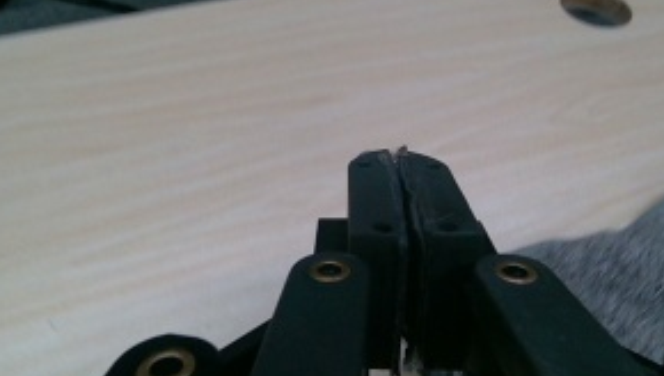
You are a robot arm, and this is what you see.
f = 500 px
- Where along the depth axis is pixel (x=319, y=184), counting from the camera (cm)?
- It's about 24.7 cm away.
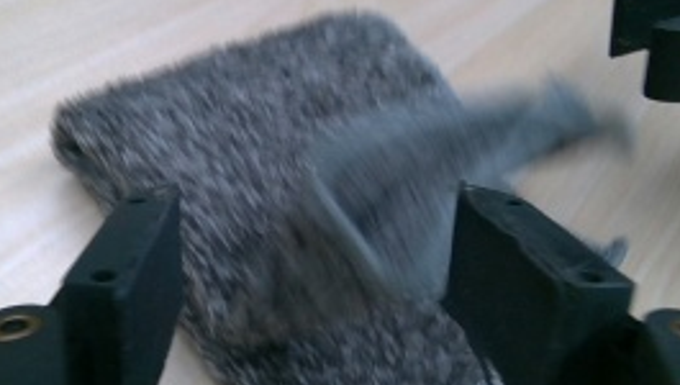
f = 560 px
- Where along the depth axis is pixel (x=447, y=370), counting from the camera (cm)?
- It's about 15.9 cm away.
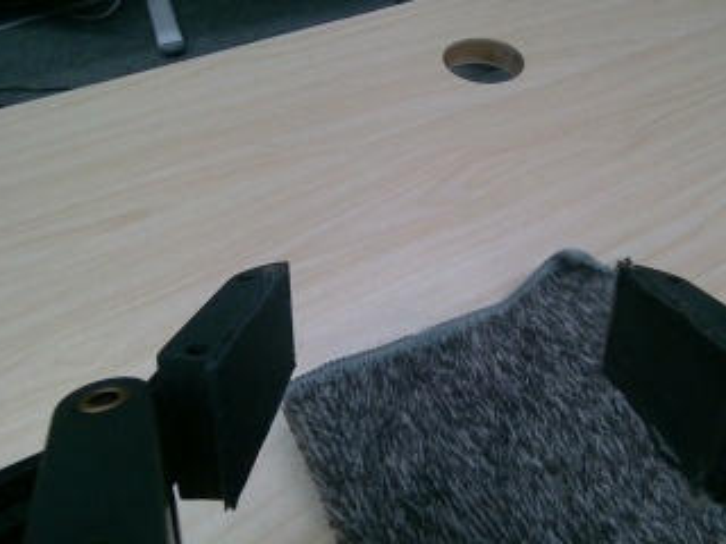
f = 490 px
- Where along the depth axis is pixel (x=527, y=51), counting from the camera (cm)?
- It's about 30.6 cm away.
